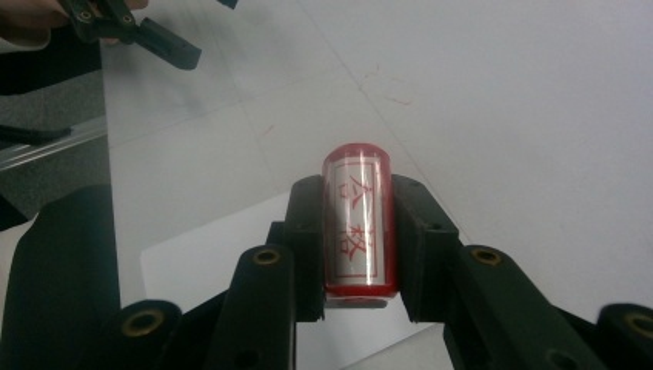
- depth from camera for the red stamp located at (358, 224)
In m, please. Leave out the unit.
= 0.091
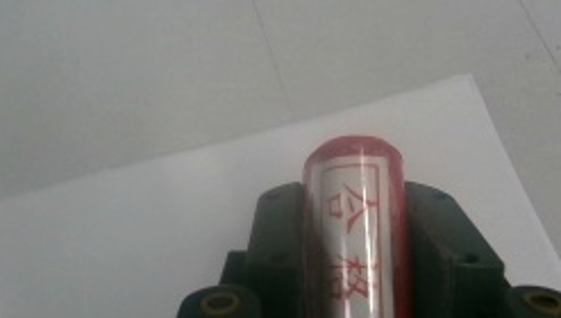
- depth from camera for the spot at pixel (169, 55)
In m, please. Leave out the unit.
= 0.167
